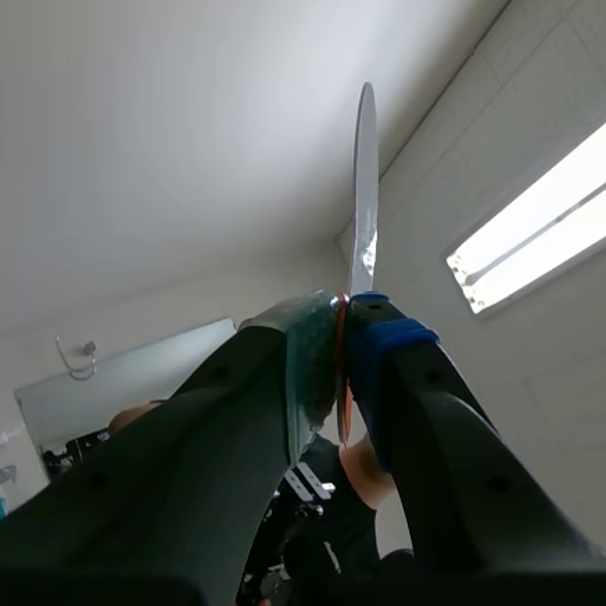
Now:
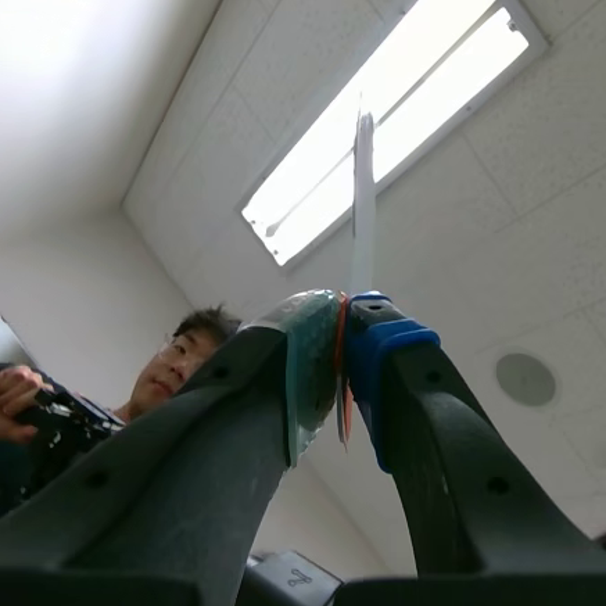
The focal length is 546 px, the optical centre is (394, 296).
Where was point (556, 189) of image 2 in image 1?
out of view
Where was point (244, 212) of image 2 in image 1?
[449, 260]
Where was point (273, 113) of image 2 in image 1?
[492, 172]
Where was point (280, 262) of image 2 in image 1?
[475, 310]
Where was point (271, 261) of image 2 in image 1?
[466, 308]
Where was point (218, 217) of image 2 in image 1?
[423, 260]
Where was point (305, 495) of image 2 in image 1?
hidden
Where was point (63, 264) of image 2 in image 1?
[285, 286]
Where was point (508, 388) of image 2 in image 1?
out of view
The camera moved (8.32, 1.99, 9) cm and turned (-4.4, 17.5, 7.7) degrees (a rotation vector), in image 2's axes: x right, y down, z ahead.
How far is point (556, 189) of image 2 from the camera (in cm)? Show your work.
Match in image 1: out of view, so can't triangulate
Depth ≈ 125.4 cm
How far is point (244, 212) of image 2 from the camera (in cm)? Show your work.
Match in image 1: (449, 260)
Lens distortion: small
Corrected for the turn = (449, 260) rotated by (4.4, -17.5, -7.7) degrees = (272, 221)
Parallax in x = 272 - 244 = 28 px
Pixels from centre = 272 - 394 = -122 px
Depth = (focal length · move right - pixels from centre · move ahead) / parallax = (546 · 8.32 - (-122) · 9) / 28 = (4542.72 - (-1098)) / 28 = 5640.72 / 28 = 201.5 cm
